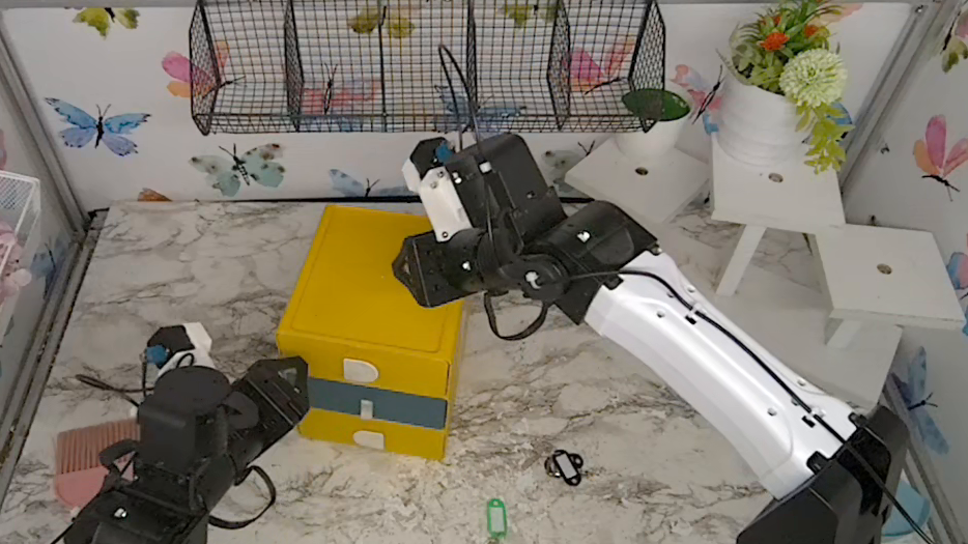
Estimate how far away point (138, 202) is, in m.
1.261
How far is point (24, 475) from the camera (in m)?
0.963
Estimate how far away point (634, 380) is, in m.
1.048
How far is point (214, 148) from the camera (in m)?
1.195
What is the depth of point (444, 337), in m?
0.812
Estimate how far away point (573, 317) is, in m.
0.578
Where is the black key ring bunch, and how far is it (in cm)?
(565, 464), 96.3 cm
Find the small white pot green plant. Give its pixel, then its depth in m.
(656, 114), 1.038 m
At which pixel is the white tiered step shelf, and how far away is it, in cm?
(836, 299), 92.9 cm
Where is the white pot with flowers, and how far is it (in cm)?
(785, 97), 86.3 cm
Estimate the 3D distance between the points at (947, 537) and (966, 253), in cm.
34.5
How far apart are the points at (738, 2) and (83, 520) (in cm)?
91.7
